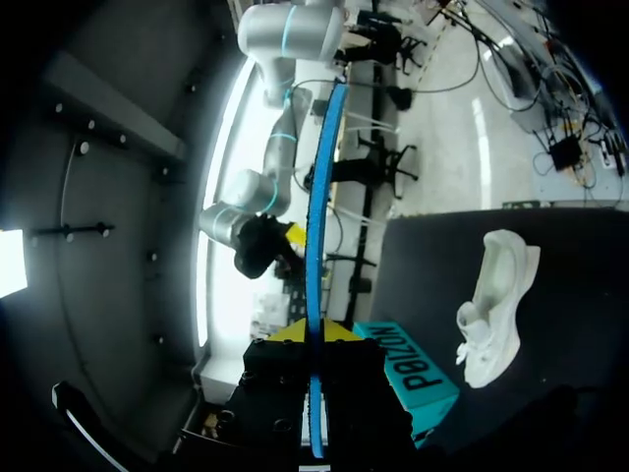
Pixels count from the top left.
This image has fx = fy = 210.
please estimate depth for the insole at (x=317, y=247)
0.09 metres.
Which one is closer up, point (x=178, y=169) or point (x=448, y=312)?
Point (x=448, y=312).
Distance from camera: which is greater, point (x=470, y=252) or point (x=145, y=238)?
Point (x=145, y=238).
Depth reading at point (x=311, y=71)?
2.95 metres.
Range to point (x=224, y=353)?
3.32 metres.
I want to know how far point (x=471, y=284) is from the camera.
0.37 metres.
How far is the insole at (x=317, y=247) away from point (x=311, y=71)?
4.30 metres.
